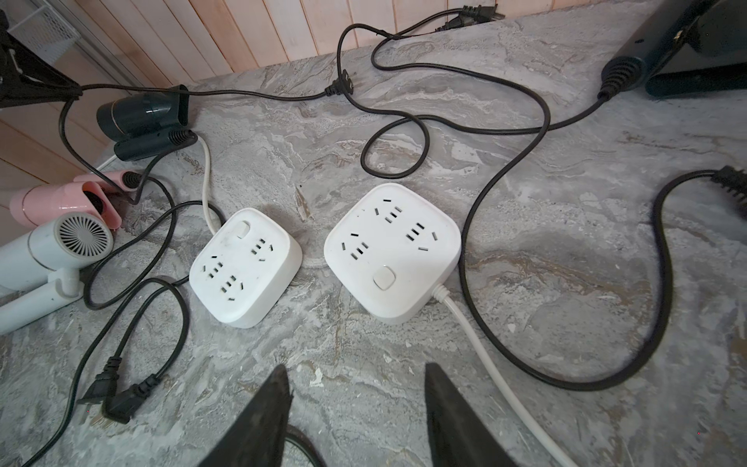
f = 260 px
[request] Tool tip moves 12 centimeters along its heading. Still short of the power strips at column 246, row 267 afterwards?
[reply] yes
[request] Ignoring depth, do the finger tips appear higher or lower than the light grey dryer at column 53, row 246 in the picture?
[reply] lower
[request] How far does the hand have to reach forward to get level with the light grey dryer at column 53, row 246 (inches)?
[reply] 8.3 inches
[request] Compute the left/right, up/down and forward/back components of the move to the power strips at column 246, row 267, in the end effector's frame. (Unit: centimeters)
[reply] left 11.0 centimeters, down 5.5 centimeters, forward 14.8 centimeters
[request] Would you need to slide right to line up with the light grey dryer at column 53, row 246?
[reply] no
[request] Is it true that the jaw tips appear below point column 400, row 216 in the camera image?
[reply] yes
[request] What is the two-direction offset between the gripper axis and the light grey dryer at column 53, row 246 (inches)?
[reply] left 14.8 inches, down 2.8 inches
